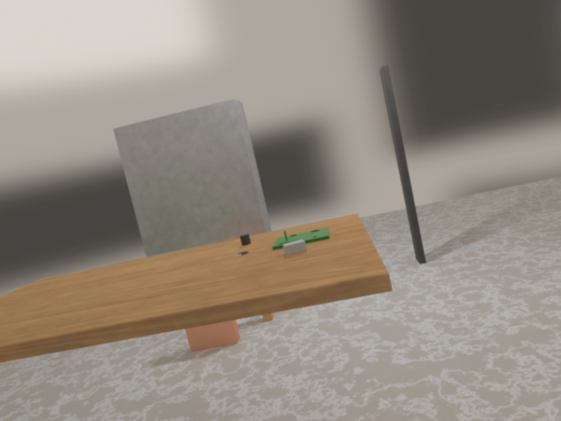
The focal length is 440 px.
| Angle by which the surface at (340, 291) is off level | 90° |
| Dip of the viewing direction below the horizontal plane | 6° |
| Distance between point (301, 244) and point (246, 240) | 28.6 cm |
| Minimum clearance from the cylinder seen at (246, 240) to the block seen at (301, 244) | 25.0 cm |
